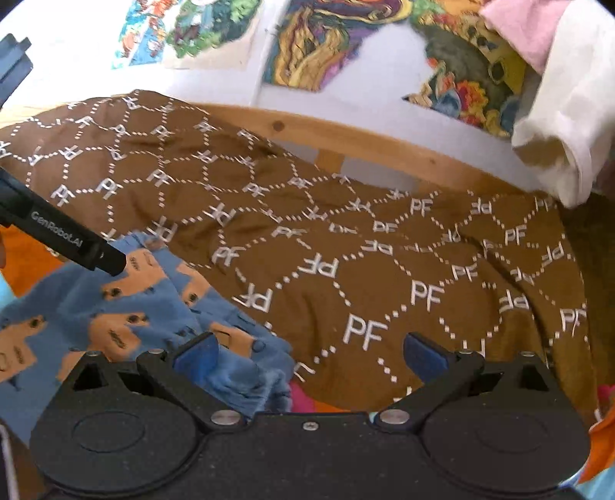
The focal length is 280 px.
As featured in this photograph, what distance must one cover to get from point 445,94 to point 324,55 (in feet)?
0.84

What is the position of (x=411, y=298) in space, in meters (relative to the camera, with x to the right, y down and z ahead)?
(0.091, 0.032, 0.244)

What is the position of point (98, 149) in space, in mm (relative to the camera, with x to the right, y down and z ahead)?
(-296, -158, 298)

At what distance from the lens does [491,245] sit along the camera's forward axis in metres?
0.29

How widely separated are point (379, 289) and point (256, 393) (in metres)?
0.14

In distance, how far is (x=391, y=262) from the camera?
27.5 centimetres

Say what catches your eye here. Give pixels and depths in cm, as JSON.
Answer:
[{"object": "gathered waistband", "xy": [246, 381], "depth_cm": 16.0}]

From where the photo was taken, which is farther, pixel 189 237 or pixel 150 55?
pixel 150 55

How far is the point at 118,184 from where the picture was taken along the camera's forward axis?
295 millimetres

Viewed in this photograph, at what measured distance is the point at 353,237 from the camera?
1.025ft

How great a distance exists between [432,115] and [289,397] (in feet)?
1.80

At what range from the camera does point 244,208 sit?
0.35m

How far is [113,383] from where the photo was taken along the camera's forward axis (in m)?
0.06

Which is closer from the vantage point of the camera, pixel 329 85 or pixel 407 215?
pixel 407 215

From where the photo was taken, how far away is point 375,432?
51 mm

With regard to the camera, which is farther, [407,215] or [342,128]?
[342,128]

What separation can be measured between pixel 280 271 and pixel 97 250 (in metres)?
0.16

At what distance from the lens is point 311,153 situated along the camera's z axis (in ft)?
1.63
